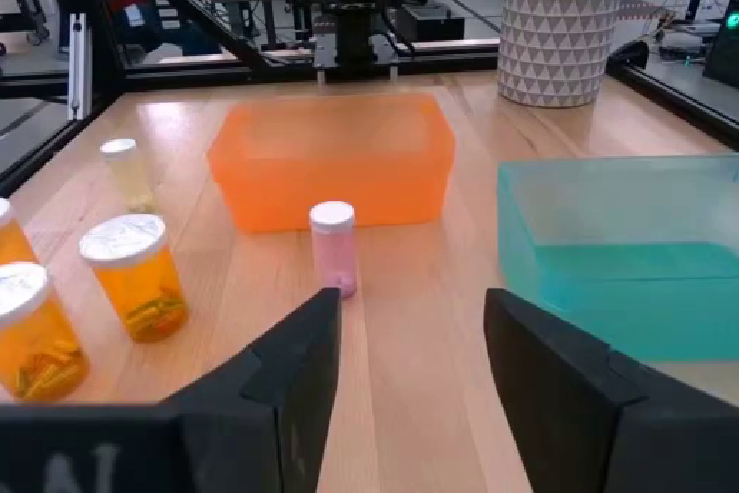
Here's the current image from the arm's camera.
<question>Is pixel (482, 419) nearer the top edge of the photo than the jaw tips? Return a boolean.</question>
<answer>False.</answer>
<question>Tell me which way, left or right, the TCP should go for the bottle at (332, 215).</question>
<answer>I'd say left.</answer>
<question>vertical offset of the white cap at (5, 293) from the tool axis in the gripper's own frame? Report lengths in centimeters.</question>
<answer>The gripper should go 4.7 cm down.</answer>
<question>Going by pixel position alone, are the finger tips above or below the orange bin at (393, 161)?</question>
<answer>In the photo, the finger tips are below the orange bin at (393, 161).</answer>
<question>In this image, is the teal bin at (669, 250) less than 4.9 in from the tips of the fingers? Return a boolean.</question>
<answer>False</answer>
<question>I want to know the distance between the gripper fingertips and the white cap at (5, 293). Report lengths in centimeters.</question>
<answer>Around 21.7 cm to the white cap at (5, 293).</answer>
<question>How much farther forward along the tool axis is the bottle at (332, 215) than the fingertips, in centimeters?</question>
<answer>16.9 cm from the fingertips.</answer>
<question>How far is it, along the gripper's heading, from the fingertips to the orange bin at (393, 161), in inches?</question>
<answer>About 9.4 in along the axis.</answer>
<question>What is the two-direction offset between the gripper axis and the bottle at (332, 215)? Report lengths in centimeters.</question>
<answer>The sideways and vertical offset from the gripper's axis to the bottle at (332, 215) is 3.5 cm left and 3.0 cm down.</answer>
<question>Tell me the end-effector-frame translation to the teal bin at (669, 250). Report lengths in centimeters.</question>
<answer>It's 20.7 cm right, 7.3 cm down and 21.9 cm forward.</answer>
